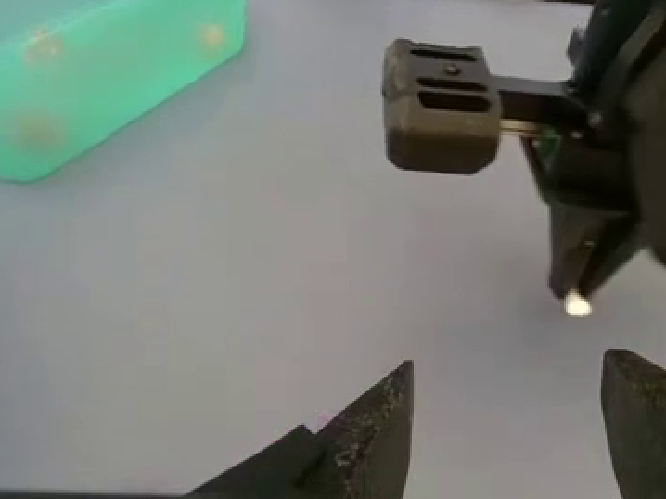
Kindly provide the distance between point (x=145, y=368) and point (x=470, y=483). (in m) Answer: 0.131 meters
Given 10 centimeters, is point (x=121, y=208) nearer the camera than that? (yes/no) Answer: no
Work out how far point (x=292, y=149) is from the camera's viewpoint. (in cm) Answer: 33.2 centimeters
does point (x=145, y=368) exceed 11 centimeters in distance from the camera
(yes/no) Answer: yes
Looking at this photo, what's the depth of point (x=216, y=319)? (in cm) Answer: 26.0 centimeters
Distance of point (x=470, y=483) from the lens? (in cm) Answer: 21.0 centimeters
